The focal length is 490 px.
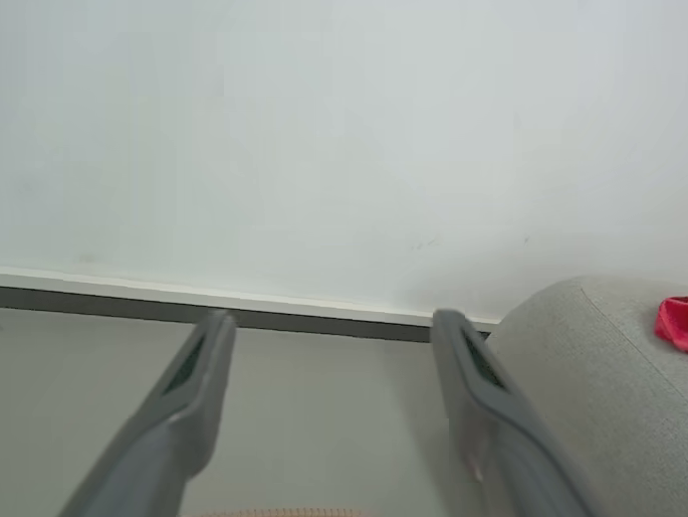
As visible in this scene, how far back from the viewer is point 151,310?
739 millimetres

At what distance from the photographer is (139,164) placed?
61.0cm

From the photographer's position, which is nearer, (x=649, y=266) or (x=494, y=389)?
(x=494, y=389)

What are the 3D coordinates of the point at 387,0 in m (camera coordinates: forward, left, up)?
(0.582, -0.049, 0.297)

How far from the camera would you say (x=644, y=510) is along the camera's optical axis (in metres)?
0.449

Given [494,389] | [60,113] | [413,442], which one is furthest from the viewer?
[413,442]

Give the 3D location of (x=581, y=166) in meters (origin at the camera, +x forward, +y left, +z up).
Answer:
(0.806, -0.378, 0.147)

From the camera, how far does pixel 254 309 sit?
783 millimetres

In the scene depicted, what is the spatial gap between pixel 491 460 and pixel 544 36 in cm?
70.8

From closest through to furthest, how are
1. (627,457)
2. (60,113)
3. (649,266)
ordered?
(627,457) < (60,113) < (649,266)

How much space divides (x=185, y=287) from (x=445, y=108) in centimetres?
45.4

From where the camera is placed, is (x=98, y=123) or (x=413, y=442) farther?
(x=413, y=442)

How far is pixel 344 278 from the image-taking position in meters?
0.812

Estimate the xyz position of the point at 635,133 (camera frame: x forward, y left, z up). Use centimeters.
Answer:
(79.6, -45.8, 19.7)

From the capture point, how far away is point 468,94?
0.680 meters

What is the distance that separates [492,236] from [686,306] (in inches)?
13.62

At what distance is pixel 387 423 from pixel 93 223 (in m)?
0.513

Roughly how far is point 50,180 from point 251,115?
0.856 feet

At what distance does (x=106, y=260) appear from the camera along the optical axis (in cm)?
67.4

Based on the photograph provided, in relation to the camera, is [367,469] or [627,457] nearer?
[627,457]

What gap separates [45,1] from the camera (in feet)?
1.604

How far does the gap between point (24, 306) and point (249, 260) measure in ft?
1.076

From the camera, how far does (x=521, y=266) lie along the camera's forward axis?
2.984 ft
